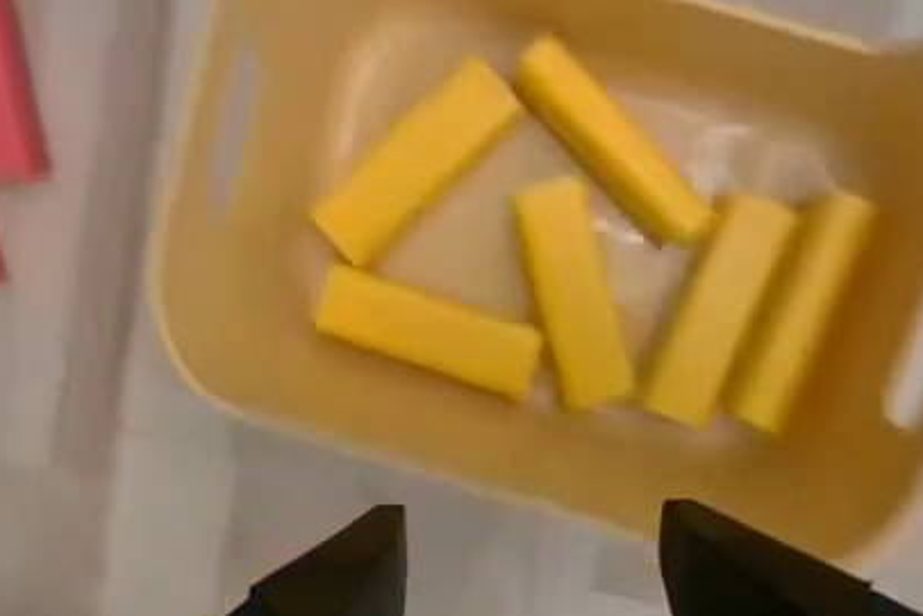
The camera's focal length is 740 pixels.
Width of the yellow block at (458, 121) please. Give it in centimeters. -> 2.5 cm
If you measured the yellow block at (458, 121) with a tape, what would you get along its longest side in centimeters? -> 7.4 cm
